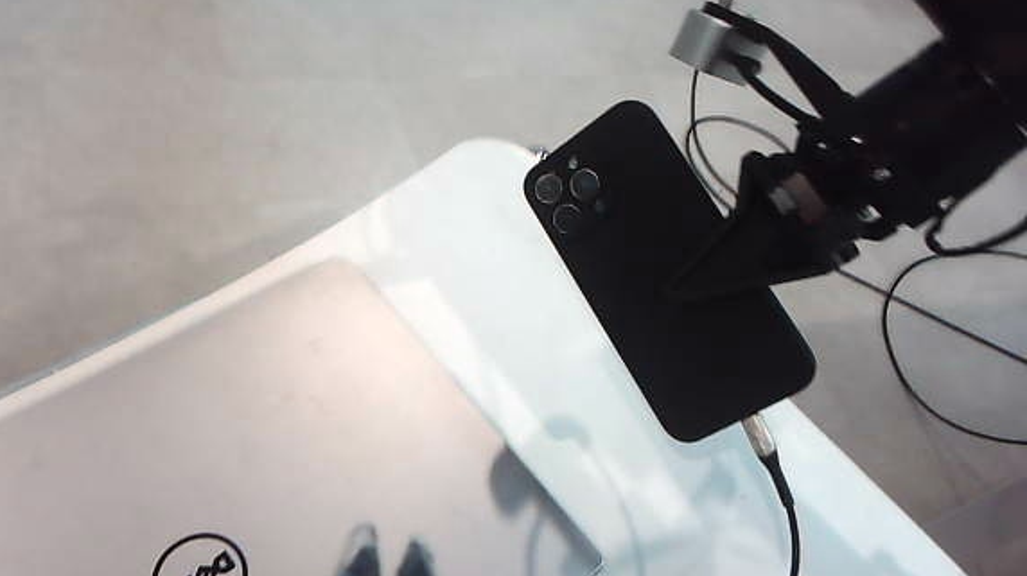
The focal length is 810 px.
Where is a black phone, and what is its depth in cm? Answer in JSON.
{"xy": [622, 207], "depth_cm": 39.7}
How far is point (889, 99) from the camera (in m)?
0.327
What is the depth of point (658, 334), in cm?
39.0
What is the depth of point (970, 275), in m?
1.750
